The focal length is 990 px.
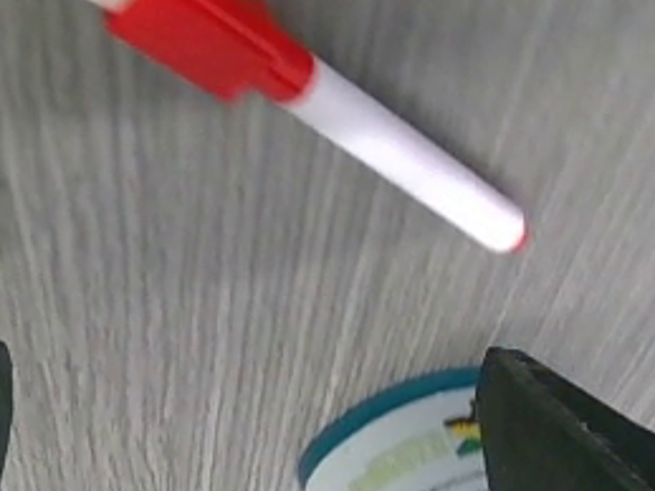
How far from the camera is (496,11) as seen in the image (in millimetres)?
157

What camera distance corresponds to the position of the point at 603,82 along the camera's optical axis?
179 millimetres

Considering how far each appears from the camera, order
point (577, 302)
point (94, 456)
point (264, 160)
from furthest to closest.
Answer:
point (577, 302) → point (94, 456) → point (264, 160)

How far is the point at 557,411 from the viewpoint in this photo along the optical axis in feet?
0.366

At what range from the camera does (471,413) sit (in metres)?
0.233

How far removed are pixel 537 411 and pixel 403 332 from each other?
0.104 m

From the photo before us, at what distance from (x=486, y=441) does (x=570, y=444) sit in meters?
0.039

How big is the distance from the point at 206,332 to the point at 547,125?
76 millimetres

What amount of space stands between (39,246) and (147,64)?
4.0cm

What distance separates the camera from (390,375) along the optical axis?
0.235 meters

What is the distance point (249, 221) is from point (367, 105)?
33 mm

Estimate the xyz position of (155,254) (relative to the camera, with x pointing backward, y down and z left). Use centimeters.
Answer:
(-17.3, 0.2, 3.0)

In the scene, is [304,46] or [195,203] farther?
[195,203]

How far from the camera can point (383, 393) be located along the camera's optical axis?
23.8 cm

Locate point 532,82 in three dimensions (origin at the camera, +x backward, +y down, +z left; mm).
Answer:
(-173, -28, -35)

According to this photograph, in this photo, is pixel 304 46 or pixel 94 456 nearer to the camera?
pixel 304 46

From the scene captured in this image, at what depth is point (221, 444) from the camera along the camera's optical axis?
0.762 ft

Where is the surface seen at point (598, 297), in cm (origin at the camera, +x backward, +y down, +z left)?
(-24.0, 1.2, -6.4)

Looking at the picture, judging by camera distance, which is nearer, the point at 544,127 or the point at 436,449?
the point at 544,127

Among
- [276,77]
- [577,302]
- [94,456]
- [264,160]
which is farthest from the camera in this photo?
[577,302]

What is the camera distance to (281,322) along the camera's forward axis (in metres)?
0.202

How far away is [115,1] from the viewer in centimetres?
11.7

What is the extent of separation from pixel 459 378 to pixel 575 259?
4.1 centimetres
